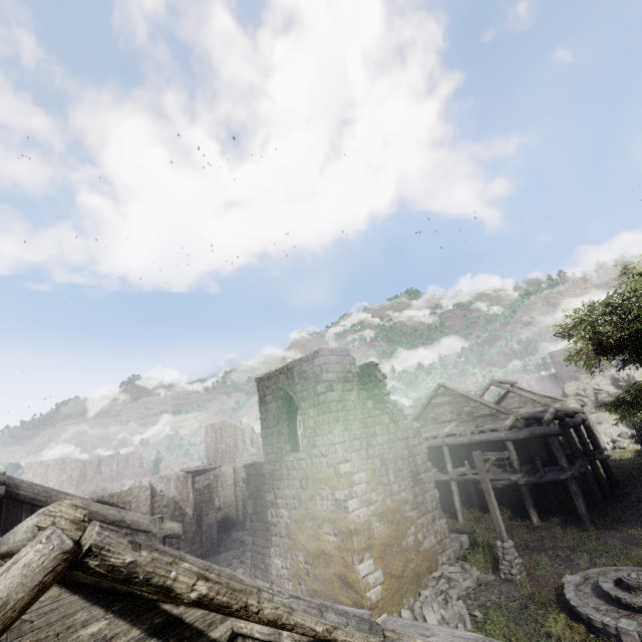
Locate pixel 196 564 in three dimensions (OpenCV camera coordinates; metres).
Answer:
(-1.48, 2.89, 3.81)

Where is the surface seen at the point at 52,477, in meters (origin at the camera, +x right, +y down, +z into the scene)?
(-50.31, 29.44, 60.19)

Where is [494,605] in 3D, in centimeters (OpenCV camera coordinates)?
(626, 1029, 1162)

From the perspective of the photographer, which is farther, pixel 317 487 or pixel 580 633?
pixel 317 487

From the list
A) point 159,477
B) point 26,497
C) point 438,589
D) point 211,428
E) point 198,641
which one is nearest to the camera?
point 198,641

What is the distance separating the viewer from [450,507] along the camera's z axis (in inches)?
917

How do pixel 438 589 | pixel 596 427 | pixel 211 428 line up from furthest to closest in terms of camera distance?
pixel 211 428 > pixel 596 427 > pixel 438 589

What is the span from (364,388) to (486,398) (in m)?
68.8

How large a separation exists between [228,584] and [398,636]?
11.6 ft

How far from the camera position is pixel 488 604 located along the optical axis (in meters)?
11.7

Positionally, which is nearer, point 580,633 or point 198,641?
point 198,641

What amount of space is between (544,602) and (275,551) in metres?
10.9

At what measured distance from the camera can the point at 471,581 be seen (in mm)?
13172

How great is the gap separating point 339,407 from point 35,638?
1015 centimetres

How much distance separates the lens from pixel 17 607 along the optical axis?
2.66 meters

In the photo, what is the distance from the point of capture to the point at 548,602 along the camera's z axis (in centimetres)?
1115

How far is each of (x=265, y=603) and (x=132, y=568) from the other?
1858mm

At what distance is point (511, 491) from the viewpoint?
2072 cm

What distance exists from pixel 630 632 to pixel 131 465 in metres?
88.7

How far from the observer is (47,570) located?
287 cm

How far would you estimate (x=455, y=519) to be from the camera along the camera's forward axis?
21625 mm

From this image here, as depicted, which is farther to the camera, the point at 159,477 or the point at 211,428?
the point at 211,428

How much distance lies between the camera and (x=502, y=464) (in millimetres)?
21328
